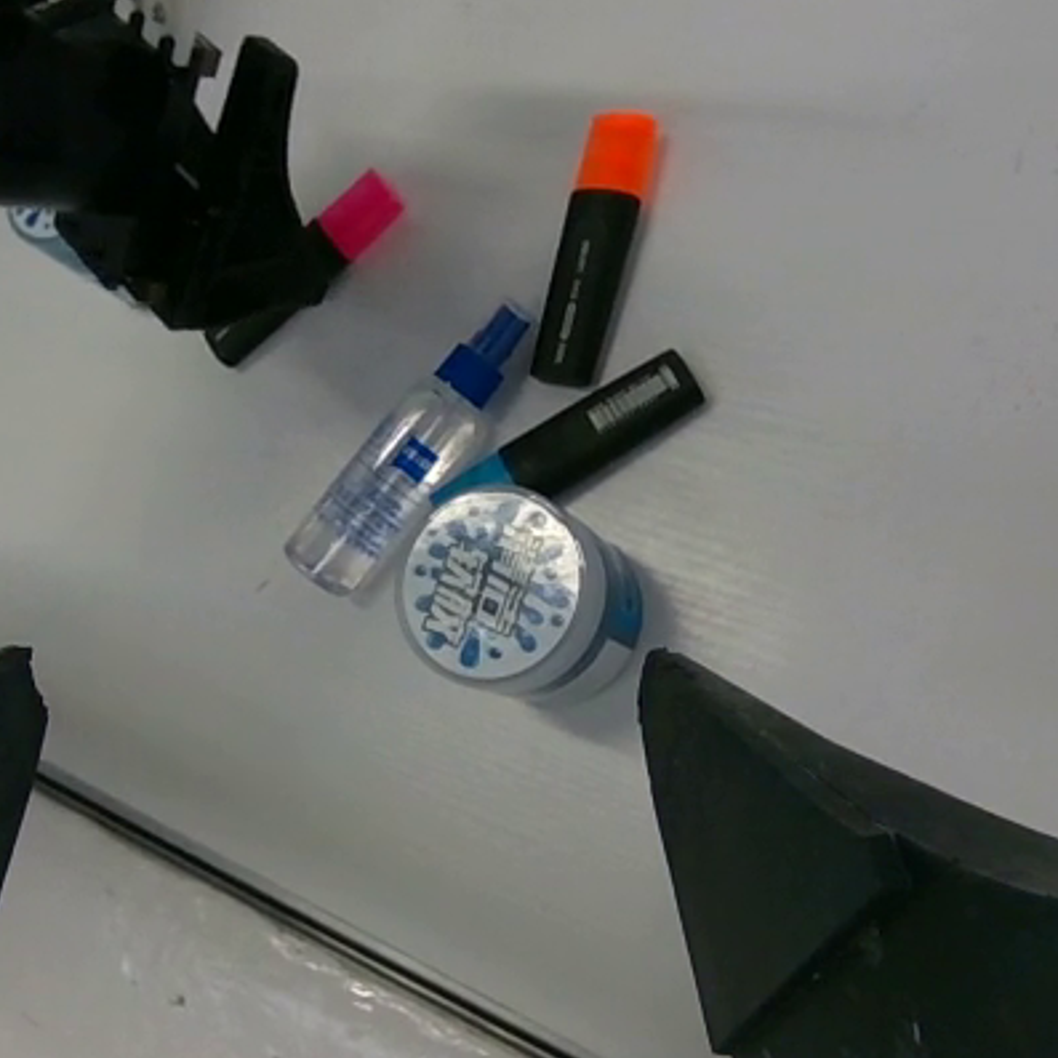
> gripper aperture needed for the orange cap seen at (x=624, y=139) (centimeters)? Roughly is fine.
3 cm or so.
> I want to know how far the orange cap seen at (x=624, y=139) is from the blue cap seen at (x=475, y=361). Answer in centimeters. Roughly is fine.
10 cm
